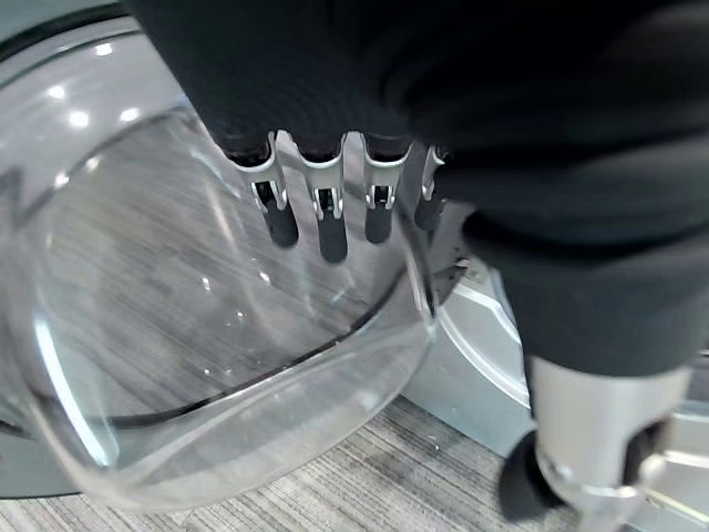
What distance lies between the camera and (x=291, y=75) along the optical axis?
0.062 metres

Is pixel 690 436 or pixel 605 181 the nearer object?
pixel 605 181

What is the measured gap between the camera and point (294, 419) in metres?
0.216

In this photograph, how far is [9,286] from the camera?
0.192m

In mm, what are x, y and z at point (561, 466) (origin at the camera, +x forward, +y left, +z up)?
(81, -46, -42)

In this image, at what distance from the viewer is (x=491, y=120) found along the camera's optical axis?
5.6cm

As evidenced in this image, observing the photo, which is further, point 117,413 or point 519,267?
point 117,413

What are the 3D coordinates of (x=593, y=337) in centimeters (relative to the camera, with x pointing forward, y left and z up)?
(6.6, -4.4, -1.0)

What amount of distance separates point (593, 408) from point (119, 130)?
0.283 m

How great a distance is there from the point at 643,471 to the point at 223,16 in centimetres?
11.3

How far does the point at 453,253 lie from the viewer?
1.011 feet

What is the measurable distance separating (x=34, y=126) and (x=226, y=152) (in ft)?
0.585

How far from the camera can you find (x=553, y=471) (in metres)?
0.089

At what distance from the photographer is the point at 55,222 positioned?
0.689 ft

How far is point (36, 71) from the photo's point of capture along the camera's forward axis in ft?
0.581

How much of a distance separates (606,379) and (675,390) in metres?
0.013

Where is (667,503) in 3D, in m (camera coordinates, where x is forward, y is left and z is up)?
(0.380, -0.339, -0.242)

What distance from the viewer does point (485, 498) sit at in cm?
52.6

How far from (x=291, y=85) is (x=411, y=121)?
23 mm

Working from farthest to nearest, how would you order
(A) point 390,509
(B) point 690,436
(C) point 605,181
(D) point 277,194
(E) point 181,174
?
(A) point 390,509, (B) point 690,436, (E) point 181,174, (D) point 277,194, (C) point 605,181

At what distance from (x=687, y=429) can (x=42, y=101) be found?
562 millimetres

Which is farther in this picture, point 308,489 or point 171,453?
point 308,489

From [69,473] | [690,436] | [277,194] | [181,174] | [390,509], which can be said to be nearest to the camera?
[277,194]
